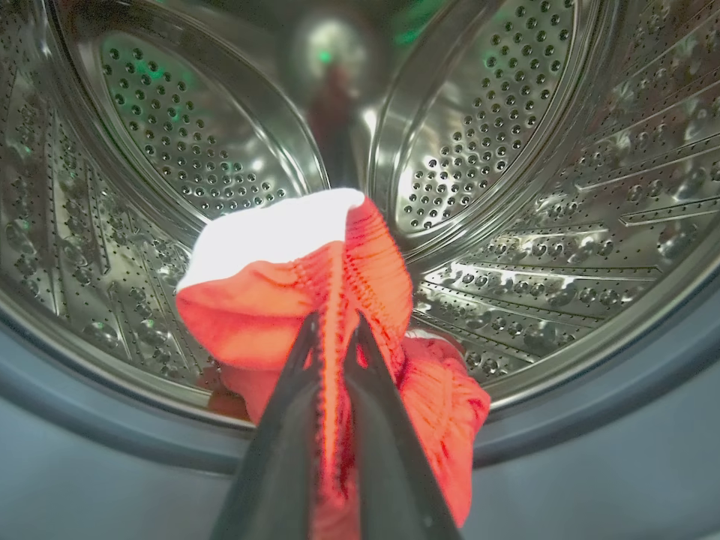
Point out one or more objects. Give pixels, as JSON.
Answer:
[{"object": "steel drum", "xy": [529, 150]}]

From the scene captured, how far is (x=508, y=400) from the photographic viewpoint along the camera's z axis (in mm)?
164

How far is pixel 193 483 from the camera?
163 mm

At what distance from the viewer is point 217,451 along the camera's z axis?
17.9 cm

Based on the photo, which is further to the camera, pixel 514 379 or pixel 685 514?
pixel 514 379

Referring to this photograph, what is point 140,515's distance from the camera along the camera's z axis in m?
0.145

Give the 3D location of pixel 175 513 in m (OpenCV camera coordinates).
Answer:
(-0.083, 0.110, 0.152)

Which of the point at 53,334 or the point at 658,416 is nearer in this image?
the point at 658,416

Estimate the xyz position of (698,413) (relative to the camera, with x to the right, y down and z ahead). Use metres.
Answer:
(0.107, 0.045, 0.115)

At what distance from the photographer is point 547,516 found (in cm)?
13.8

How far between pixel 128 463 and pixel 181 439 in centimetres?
2.6

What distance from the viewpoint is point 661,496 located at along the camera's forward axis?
0.119m

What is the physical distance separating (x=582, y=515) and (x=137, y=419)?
0.203 meters

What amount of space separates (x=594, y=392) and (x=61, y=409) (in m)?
0.233

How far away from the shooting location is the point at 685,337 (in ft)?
0.398

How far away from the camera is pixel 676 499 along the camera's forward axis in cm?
11.6
